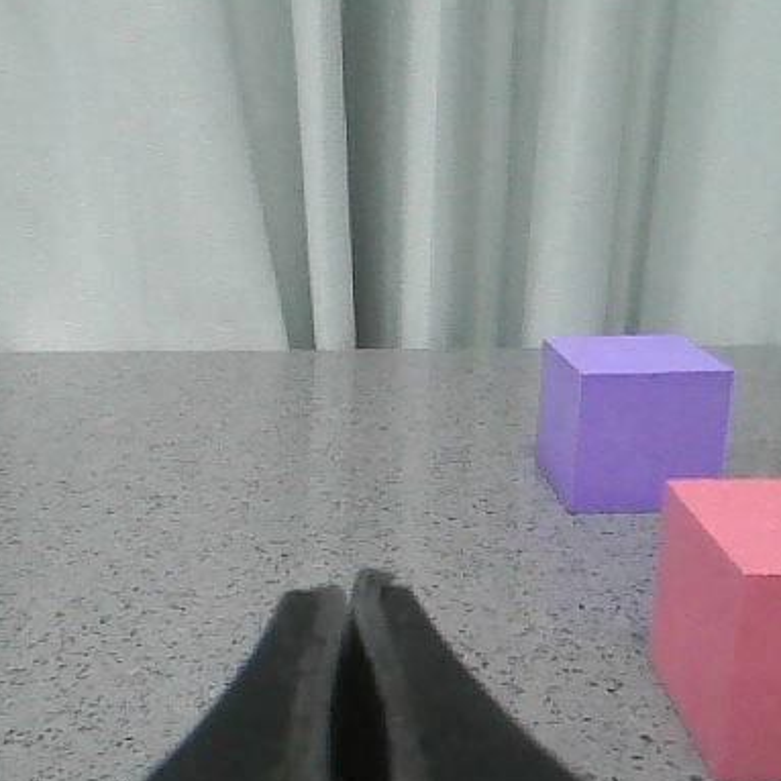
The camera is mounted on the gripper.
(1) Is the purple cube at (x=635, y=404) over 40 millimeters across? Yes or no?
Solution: Yes.
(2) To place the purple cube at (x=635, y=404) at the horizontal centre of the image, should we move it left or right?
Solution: left
